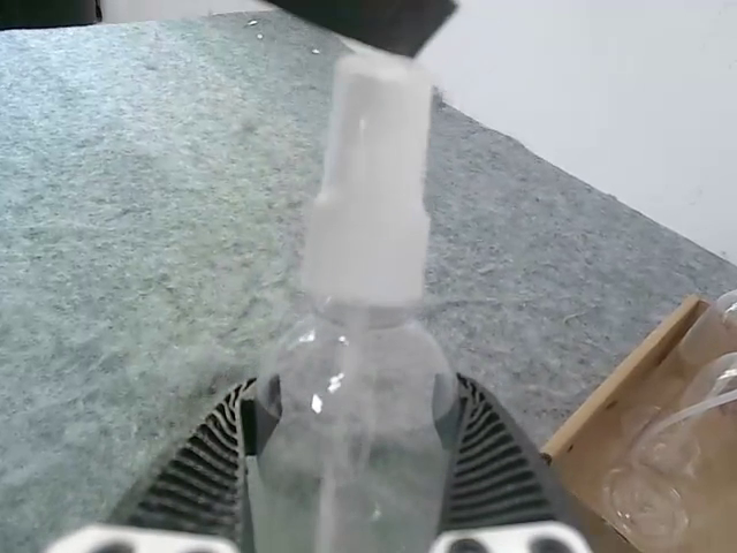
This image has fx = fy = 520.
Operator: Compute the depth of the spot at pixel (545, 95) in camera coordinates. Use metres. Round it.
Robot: Around 0.44 m
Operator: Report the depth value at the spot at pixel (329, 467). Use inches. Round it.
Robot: Around 4 in
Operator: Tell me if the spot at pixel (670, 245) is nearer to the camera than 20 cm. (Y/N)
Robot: N
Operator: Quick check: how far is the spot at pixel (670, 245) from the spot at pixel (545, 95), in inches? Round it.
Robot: Around 6 in
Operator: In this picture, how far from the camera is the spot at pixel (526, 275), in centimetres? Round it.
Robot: Around 36 cm
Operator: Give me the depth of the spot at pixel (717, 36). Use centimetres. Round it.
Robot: Around 35 cm
